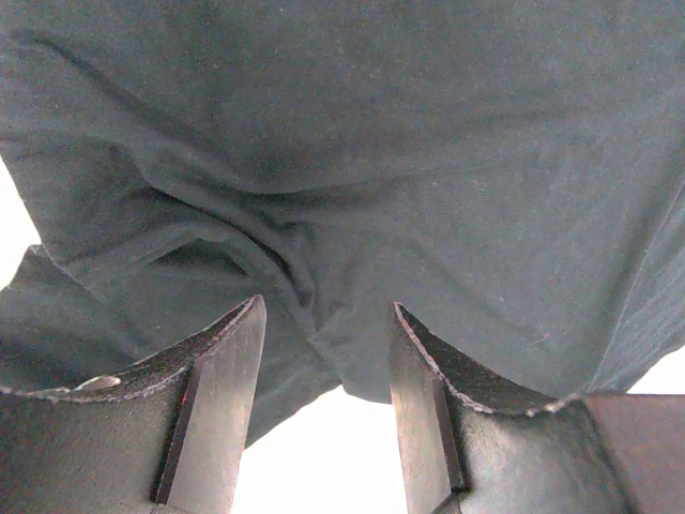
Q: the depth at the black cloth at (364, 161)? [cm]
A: Its depth is about 21.9 cm.
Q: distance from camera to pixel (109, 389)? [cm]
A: Its depth is about 6.9 cm.
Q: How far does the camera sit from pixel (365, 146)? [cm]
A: It's 21.4 cm away.
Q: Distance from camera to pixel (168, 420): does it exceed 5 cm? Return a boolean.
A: True
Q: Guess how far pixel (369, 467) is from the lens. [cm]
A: It's about 41.5 cm away.
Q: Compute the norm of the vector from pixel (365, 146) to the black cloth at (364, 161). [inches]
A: Roughly 0.3 in.
